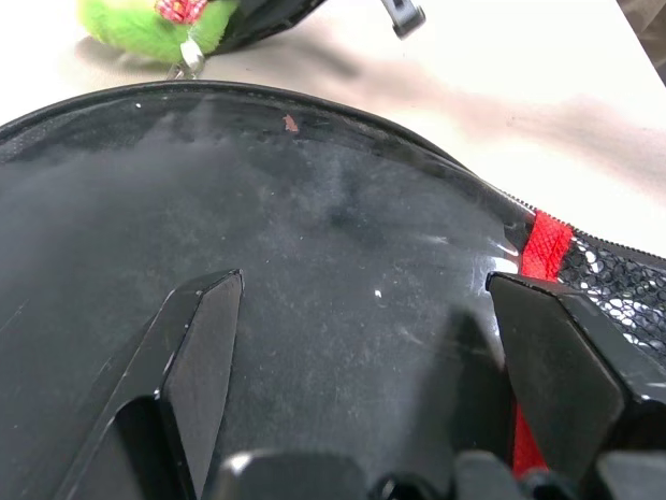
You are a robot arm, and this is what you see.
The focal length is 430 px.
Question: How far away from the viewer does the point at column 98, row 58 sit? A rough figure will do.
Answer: 19 cm.

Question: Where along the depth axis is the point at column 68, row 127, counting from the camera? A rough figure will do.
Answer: 14 cm.

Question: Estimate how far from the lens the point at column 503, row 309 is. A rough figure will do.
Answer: 10 cm.

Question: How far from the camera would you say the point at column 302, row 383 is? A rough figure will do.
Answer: 10 cm.

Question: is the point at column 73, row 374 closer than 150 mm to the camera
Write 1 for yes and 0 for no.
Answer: 1

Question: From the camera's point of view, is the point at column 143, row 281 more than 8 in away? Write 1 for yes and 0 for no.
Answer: 0

